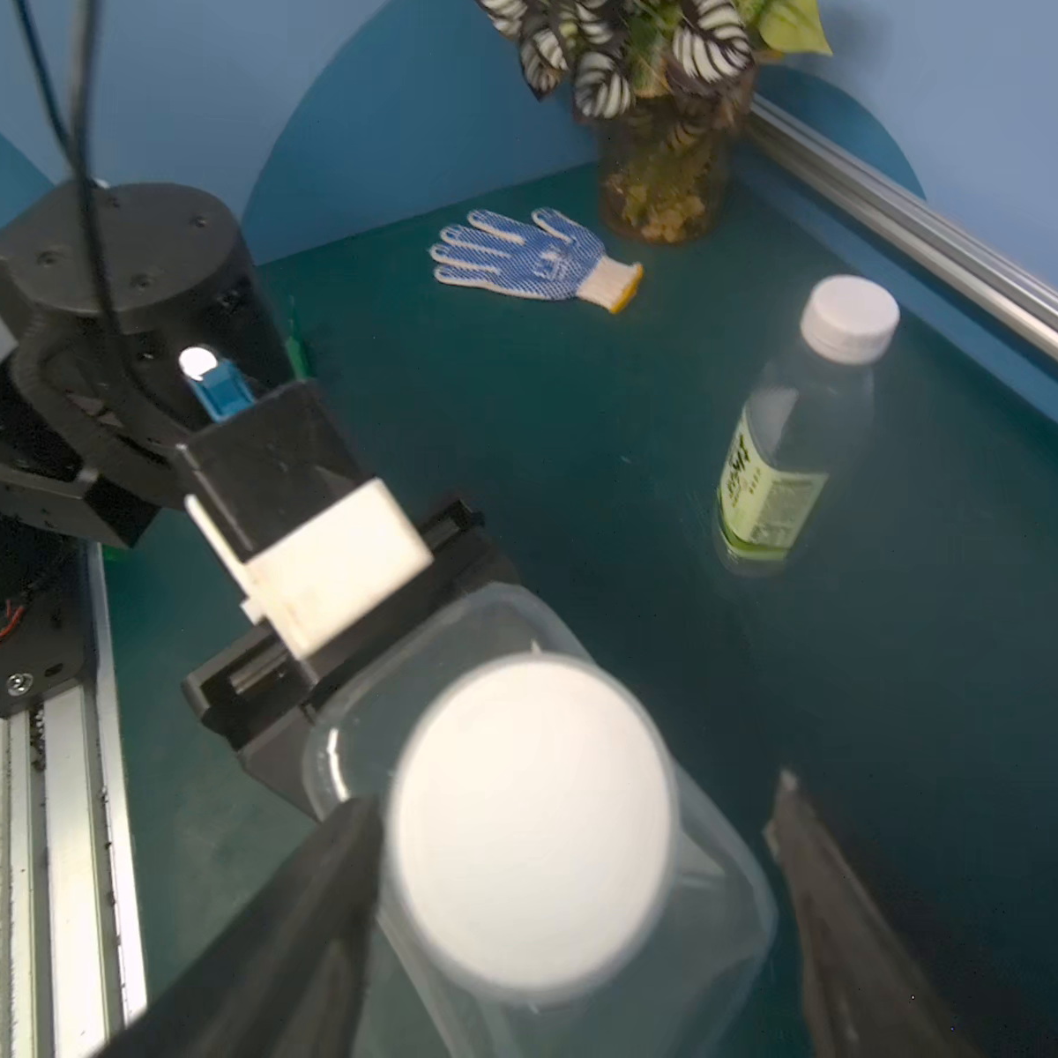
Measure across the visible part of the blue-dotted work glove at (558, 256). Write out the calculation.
Actual size: about 22.7 cm
Opposite edges: (440, 237), (641, 270)
Size in the image = sqrt((641 - 440)^2 + (270 - 237)^2) = 204 px
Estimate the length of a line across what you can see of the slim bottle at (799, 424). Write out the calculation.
Actual size: about 6.7 cm
Opposite edges: (749, 397), (858, 456)
Size in the image = sqrt((858 - 749)^2 + (456 - 397)^2) = 124 px
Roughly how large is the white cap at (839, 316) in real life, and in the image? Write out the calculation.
Actual size: about 4.1 cm
Opposite edges: (807, 304), (892, 336)
Size in the image = sqrt((892 - 807)^2 + (336 - 304)^2) = 91 px
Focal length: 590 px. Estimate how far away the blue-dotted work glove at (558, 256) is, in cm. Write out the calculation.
Distance = focal length * actual size / size in the image = 590 * 22.7 / 204 = 65.7 cm
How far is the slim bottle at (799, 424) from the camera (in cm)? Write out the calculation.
Distance = focal length * actual size / size in the image = 590 * 6.7 / 124 = 31.9 cm
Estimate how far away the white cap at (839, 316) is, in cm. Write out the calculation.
Distance = focal length * actual size / size in the image = 590 * 4.1 / 91 = 26.6 cm
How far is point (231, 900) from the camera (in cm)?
31.8
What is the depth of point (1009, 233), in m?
0.517
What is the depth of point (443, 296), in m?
0.606
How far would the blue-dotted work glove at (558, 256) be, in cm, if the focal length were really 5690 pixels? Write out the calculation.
Distance = focal length * actual size / size in the image = 5690 * 22.7 / 204 = 633.2 cm
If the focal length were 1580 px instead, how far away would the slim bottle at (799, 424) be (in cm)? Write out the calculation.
Distance = focal length * actual size / size in the image = 1580 * 6.7 / 124 = 85.4 cm
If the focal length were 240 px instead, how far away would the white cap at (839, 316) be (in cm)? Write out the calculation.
Distance = focal length * actual size / size in the image = 240 * 4.1 / 91 = 10.8 cm
